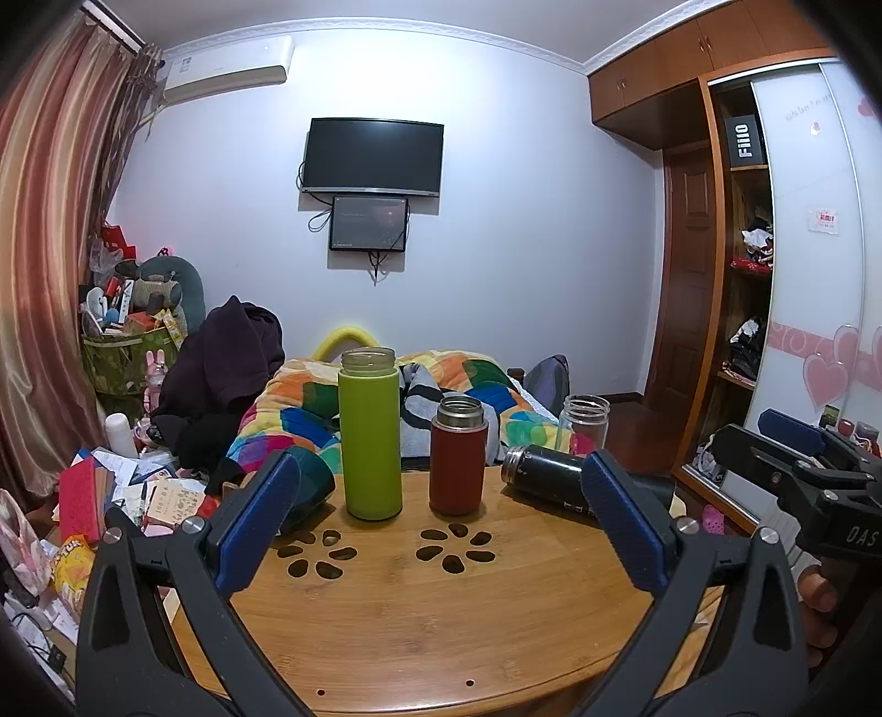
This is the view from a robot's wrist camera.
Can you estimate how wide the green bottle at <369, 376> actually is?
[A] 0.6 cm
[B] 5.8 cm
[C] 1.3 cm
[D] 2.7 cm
B
